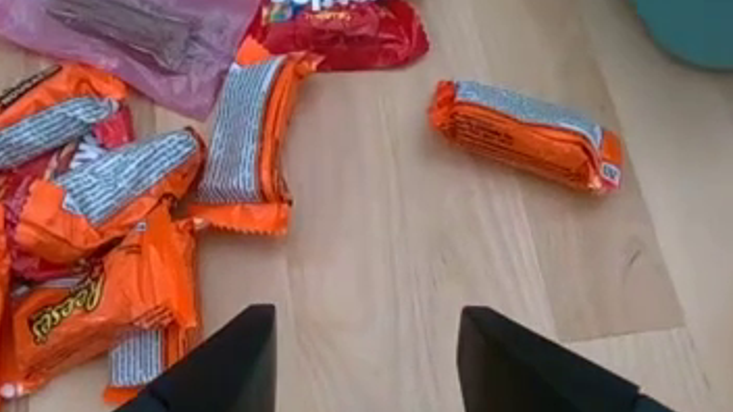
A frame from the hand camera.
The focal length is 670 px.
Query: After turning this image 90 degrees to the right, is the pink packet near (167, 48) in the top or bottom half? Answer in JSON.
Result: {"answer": "top"}
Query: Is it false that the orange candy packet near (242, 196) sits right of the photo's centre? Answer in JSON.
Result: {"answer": "yes"}
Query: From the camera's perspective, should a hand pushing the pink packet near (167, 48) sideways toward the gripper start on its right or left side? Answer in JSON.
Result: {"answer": "left"}
